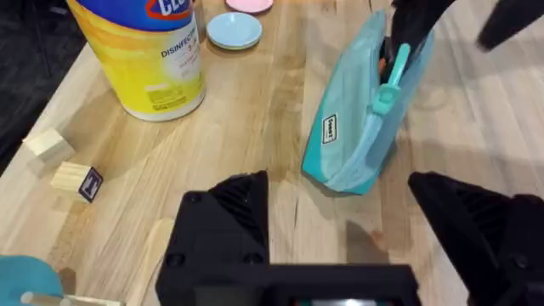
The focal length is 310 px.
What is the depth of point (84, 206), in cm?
31.5
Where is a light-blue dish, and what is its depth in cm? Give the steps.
Location: (235, 28)
Edge pixels: (207, 30), (262, 30)
Size in pixels = 262 − 207 = 55 px
True size ≈ 7.9 cm
Distance = focal length × true size ÷ size in pixels = 310 × 7.9 ÷ 55 = 44.5 cm
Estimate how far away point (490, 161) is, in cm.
37.1
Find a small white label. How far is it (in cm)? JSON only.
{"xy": [329, 121], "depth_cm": 33.4}
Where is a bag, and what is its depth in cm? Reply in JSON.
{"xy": [355, 126], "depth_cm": 29.4}
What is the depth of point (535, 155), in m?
0.380
